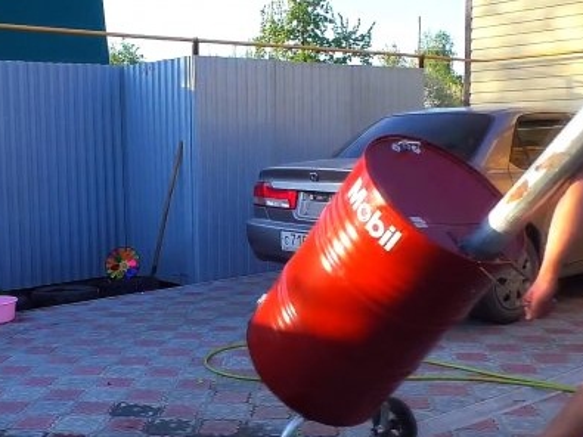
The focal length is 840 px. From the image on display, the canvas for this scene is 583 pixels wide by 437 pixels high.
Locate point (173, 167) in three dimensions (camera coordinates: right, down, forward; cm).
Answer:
(-107, -46, 756)

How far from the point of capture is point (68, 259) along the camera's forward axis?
761 cm

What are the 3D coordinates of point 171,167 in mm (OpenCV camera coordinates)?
(-1096, -467, 7614)

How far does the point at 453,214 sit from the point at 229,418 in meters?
1.80

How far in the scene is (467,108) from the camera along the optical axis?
6129 millimetres

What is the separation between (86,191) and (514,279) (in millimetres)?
3964

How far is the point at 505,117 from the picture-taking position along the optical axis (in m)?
5.81

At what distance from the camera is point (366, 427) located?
3.90 m

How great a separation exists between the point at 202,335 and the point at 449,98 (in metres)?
31.6

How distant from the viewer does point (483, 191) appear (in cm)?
282

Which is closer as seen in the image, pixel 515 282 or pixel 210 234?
pixel 515 282

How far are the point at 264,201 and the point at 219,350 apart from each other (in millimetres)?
1453

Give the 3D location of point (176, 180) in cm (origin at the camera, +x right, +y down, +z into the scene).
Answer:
(-105, -34, 760)

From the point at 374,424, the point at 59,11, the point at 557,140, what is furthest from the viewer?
the point at 59,11

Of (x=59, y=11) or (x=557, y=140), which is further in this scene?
(x=59, y=11)

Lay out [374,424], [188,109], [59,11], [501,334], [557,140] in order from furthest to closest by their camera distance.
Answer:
1. [59,11]
2. [188,109]
3. [501,334]
4. [374,424]
5. [557,140]

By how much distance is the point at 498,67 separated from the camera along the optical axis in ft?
30.5

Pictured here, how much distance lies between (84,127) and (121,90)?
55 cm

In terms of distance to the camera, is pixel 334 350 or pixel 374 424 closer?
pixel 334 350

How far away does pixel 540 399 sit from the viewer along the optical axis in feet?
14.1

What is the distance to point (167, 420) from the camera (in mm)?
3958

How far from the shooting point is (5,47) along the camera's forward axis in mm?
11643

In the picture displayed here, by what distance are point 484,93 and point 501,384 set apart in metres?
5.37
